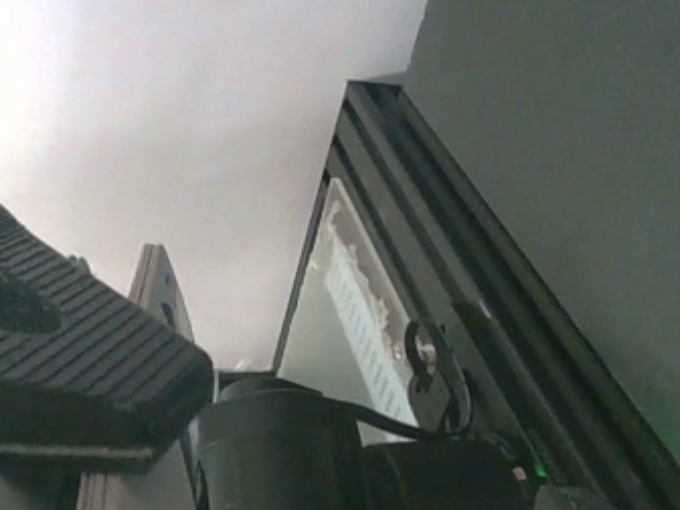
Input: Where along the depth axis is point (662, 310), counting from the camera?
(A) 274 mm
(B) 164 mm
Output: (A) 274 mm
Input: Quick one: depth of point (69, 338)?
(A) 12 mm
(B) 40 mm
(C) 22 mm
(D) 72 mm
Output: (D) 72 mm
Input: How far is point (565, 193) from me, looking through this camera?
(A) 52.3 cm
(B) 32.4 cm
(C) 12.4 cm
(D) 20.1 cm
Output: (B) 32.4 cm
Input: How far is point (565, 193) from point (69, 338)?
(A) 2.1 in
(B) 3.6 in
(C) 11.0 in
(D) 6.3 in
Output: (C) 11.0 in
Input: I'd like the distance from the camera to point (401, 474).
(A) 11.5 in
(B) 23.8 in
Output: (A) 11.5 in
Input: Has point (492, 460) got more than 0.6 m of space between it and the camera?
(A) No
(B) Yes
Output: (A) No
